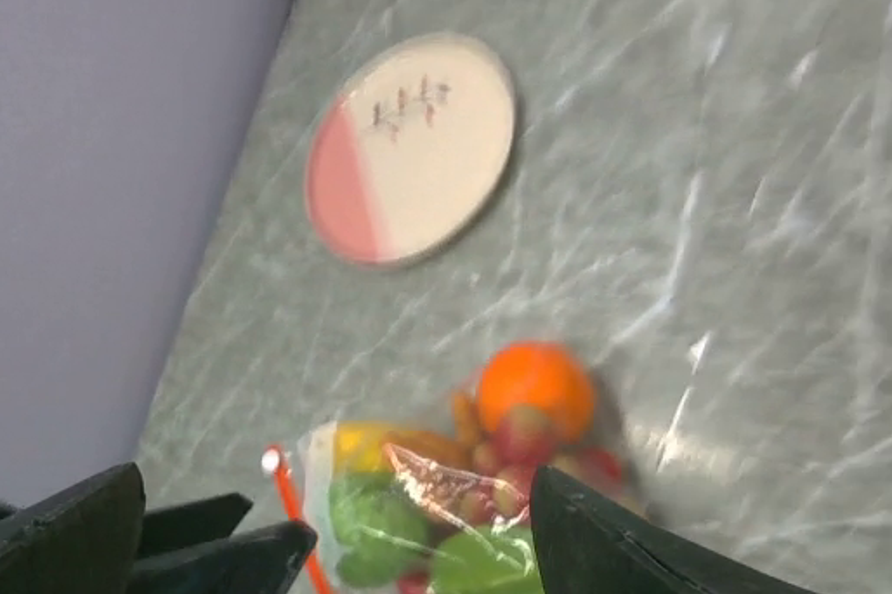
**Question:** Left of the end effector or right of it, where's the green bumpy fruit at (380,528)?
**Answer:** right

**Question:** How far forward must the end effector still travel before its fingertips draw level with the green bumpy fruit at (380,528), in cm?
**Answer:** 11.8

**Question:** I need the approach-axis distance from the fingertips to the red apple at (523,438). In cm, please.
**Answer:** 14.9

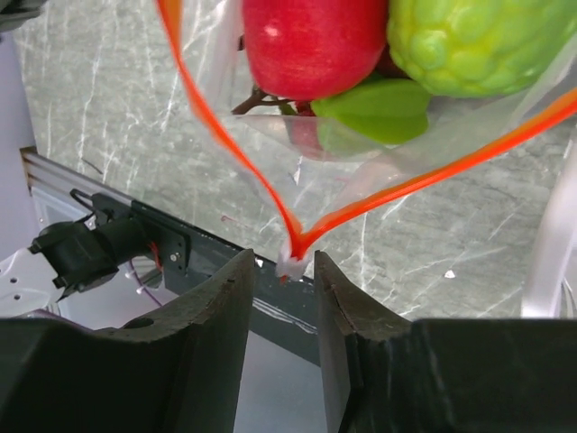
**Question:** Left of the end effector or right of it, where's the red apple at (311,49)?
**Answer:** right

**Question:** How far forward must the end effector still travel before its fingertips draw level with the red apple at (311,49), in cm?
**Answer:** 6.8

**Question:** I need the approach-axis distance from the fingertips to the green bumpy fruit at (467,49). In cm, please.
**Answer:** 5.6

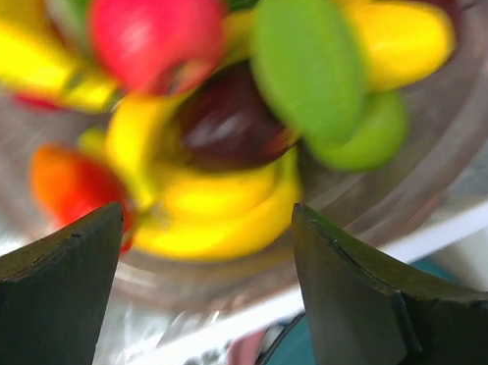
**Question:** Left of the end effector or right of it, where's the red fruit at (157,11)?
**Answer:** left

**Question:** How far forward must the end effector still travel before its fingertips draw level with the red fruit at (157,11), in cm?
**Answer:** 10.4

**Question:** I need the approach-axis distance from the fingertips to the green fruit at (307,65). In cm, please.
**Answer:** 9.7

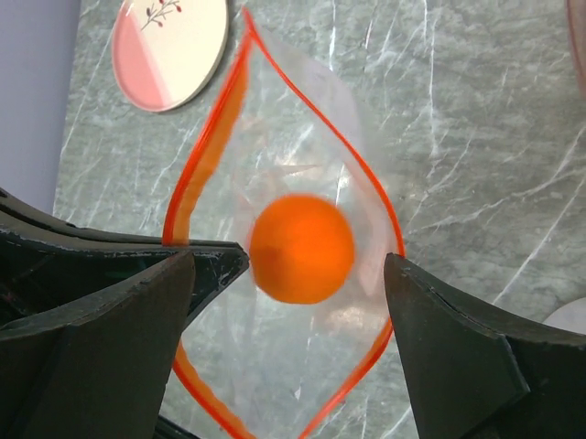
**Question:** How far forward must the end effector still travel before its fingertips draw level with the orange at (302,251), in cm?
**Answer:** 4.5

